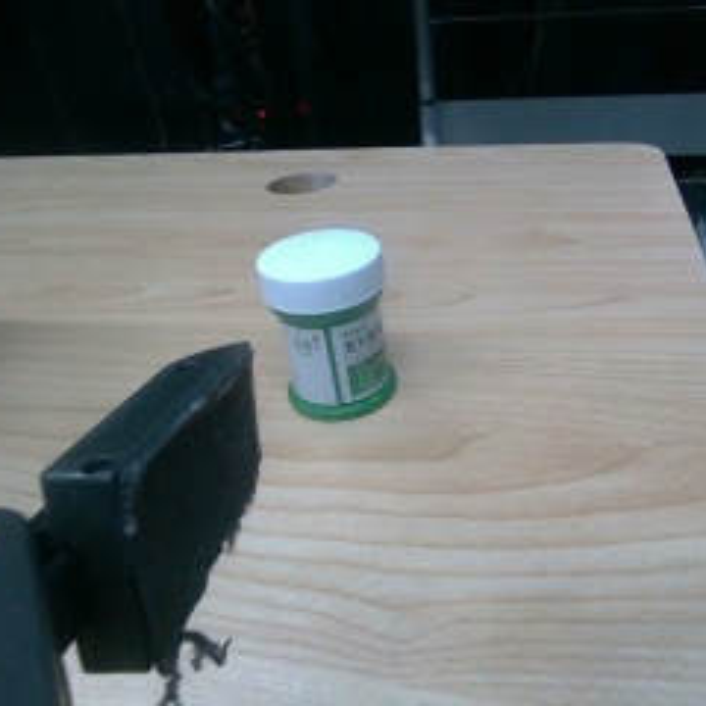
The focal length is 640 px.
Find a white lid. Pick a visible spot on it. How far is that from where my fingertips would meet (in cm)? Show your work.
Where the fingertips would meet: at (490, 389), depth ~ 11.2 cm
White lid: at (322, 272), depth ~ 19.4 cm
Forward = object depth - fingertip depth = 19.4 - 11.2 = 8.2 cm
Right of the fingertips ~ -4.5 cm
Down from the fingertips ~ -3.1 cm
Straight-line distance = sqrt(forward**2 + right**2 + down**2) = sqrt(8.2**2 + (-4.5)**2 + (-3.1)**2) = 9.9 cm
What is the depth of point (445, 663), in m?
0.143
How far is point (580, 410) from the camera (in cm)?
21.6
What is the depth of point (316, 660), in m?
0.146
